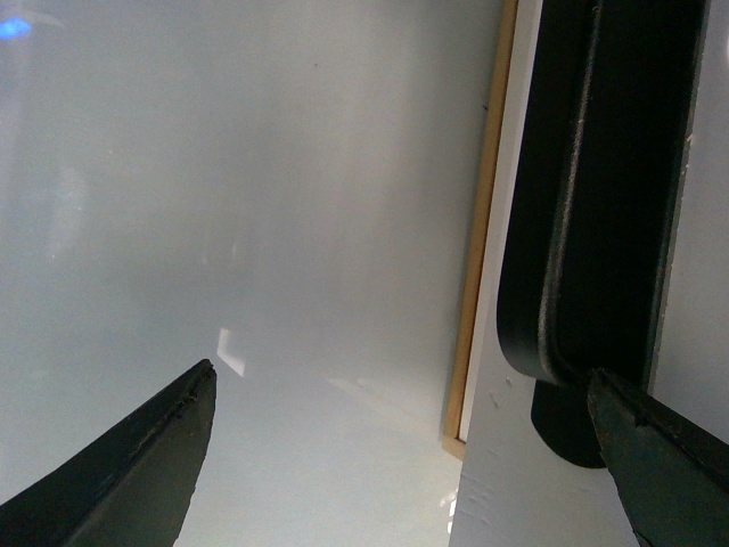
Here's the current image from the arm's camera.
Of the spot at pixel (x=11, y=369) and the spot at pixel (x=100, y=449), the one in front from the camera's view is the spot at pixel (x=100, y=449).
In terms of distance to the camera, between the spot at pixel (x=227, y=144) and the spot at pixel (x=63, y=127) the larger belongs to the spot at pixel (x=227, y=144).
As for the spot at pixel (x=340, y=198) and the spot at pixel (x=154, y=108), the farther away is the spot at pixel (x=340, y=198).
